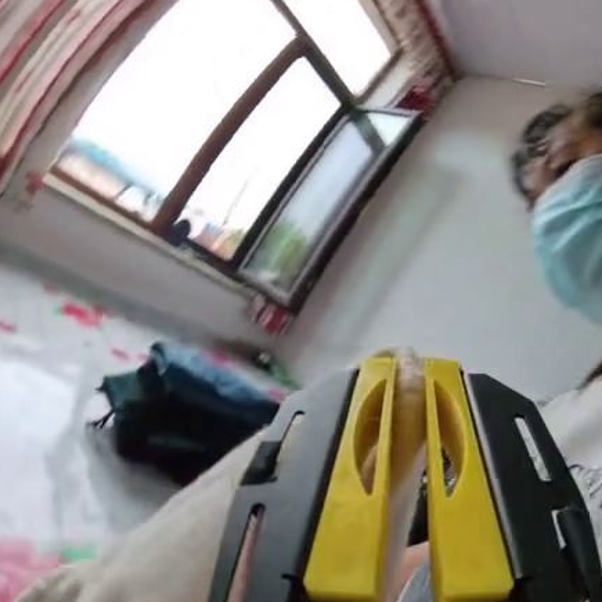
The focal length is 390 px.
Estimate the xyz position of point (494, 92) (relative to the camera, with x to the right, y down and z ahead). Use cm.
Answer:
(121.4, -149.5, 226.1)

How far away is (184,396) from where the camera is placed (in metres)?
0.841

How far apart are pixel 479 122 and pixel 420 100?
467 mm

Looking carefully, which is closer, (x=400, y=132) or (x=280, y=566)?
(x=280, y=566)

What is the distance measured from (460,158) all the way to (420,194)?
1.143 ft

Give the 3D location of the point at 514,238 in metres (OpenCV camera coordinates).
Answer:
(1.077, -0.355, 1.799)

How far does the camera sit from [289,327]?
8.046 feet

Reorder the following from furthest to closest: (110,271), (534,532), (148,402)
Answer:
1. (110,271)
2. (148,402)
3. (534,532)

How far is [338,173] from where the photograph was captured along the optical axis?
2.441 m

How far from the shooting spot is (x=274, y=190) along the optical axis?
2.419 m

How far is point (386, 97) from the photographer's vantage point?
244.1 cm

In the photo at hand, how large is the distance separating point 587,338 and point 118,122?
2466 millimetres

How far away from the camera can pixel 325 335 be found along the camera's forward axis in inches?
89.65

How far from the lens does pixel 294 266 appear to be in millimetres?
2379

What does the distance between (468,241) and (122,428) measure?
1.831 meters

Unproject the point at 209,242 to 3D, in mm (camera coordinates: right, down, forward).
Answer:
(-543, -341, 2315)

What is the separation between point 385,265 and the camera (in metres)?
2.211

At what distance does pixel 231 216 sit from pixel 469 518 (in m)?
2.384

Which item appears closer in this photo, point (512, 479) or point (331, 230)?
point (512, 479)

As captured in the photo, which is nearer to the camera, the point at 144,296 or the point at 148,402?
the point at 148,402

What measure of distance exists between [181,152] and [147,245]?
1.780 feet

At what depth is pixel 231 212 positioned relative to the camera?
233.2cm

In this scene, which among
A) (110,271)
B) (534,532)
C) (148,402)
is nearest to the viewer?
(534,532)
